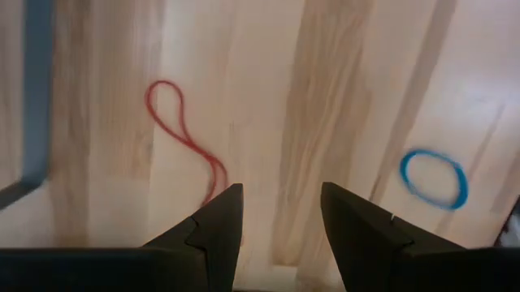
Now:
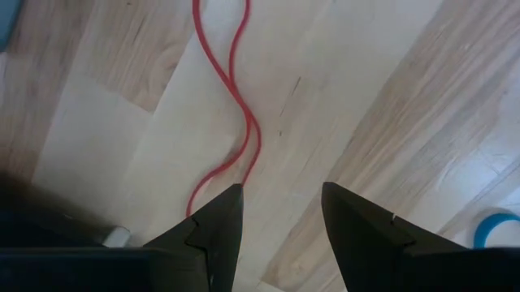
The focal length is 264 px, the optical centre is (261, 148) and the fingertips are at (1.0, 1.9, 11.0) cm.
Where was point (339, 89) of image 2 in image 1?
[259, 120]
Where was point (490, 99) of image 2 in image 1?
[358, 83]
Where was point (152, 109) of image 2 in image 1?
[148, 178]
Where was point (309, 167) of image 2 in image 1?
[264, 175]
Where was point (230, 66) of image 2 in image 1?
[185, 133]
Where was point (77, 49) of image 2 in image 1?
[89, 159]
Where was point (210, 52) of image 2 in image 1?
[169, 130]
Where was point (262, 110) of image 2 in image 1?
[217, 151]
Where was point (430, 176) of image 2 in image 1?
[349, 145]
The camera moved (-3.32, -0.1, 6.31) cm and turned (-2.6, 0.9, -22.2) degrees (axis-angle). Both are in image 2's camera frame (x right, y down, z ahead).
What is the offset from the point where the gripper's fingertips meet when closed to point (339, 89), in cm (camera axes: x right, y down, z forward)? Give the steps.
Match in image 1: (259, 120)
Lens distortion: small
With the camera's turn undone = (259, 120) rotated by (2.6, -0.9, 22.2) degrees = (268, 109)
Shift in x = 268 − 339 = -71 px
Pixels from centre = 268 − 261 = 7 px
Depth = (focal length × move right − pixels from centre × move ahead) ÷ shift = (264 × (-3.32) − 7 × 6.31) ÷ (-71) = (-876.48 − 44.17) ÷ (-71) = -920.65 ÷ (-71) = 13.0 cm
Right of the camera = (x − centre x) × depth ÷ focal length = (339 − 261) × 13.0 ÷ 264 = 3.8 cm
Down from the camera = (y − centre y) × depth ÷ focal length = (89 − 148) × 13.0 ÷ 264 = -2.9 cm
From the fingertips = (right, down, depth) − fingertips = (3.8, -2.9, 13.0) − (1.0, 1.9, 11.0) = (2.8, -4.8, 2.0) cm
Is that point where the fingertips would close? no
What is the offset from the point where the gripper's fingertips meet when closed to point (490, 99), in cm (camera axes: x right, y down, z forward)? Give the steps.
Match in image 1: (358, 83)
Lens distortion: small
With the camera's turn undone = (358, 83) rotated by (2.6, -0.9, 22.2) degrees = (374, 112)
Shift in x = 374 − 490 = -116 px
Pixels from centre = 374 − 261 = 113 px
Depth = (focal length × move right − pixels from centre × move ahead) ÷ shift = (264 × (-3.32) − 113 × 6.31) ÷ (-116) = (-876.48 − 713.03) ÷ (-116) = -1589.51 ÷ (-116) = 13.7 cm
Right of the camera = (x − centre x) × depth ÷ focal length = (490 − 261) × 13.7 ÷ 264 = 11.9 cm
Down from the camera = (y − centre y) × depth ÷ focal length = (99 − 148) × 13.7 ÷ 264 = -2.5 cm
From the fingertips = (right, down, depth) − fingertips = (11.9, -2.5, 13.7) − (1.0, 1.9, 11.0) = (10.9, -4.4, 2.7) cm
Is that point where the fingertips would close? no
